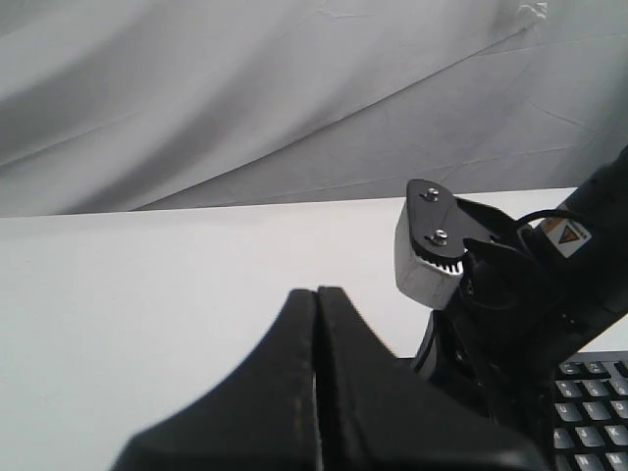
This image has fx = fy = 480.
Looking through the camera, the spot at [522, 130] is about 0.723 m away.
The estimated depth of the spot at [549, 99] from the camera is 0.698 m.
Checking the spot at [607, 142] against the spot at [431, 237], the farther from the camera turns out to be the spot at [607, 142].
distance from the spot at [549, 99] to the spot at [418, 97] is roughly 0.187 m
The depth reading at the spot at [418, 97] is 0.694 m.
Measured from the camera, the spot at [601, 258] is 0.160 m away.
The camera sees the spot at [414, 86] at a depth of 0.685 m.
